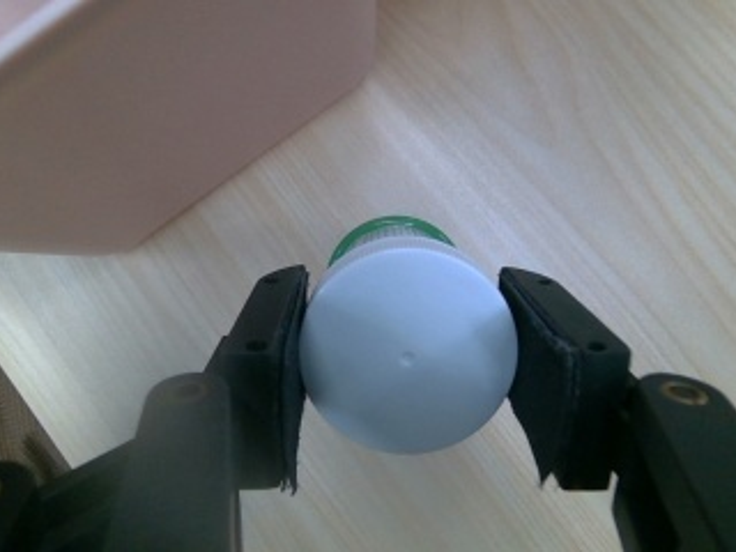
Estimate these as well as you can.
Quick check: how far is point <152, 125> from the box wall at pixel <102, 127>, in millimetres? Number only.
15
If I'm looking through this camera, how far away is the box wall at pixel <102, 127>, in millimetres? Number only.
114
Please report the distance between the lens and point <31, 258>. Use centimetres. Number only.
20.8
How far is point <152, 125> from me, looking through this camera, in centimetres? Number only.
12.7
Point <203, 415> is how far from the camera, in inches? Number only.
2.5
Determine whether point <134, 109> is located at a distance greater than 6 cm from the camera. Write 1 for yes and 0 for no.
1
